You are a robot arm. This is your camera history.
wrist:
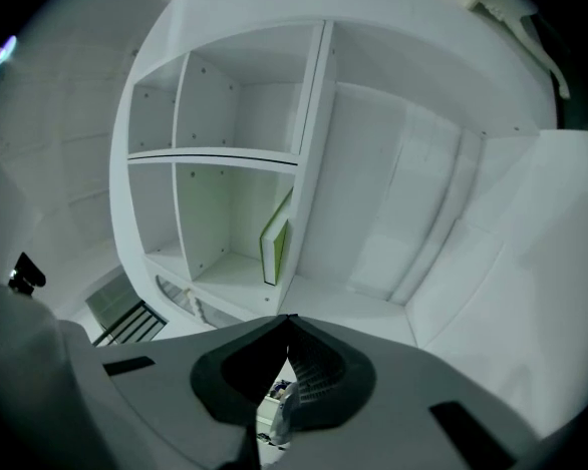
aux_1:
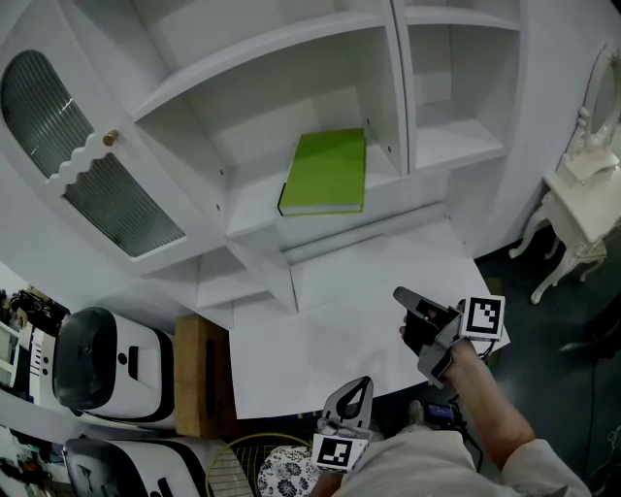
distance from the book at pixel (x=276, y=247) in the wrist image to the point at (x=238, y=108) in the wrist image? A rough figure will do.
50 cm

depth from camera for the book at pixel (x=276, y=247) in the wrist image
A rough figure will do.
26 cm

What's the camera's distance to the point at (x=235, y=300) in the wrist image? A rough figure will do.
44 cm

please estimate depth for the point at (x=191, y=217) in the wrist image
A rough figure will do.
40 cm

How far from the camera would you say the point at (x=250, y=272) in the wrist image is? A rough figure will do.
56 cm

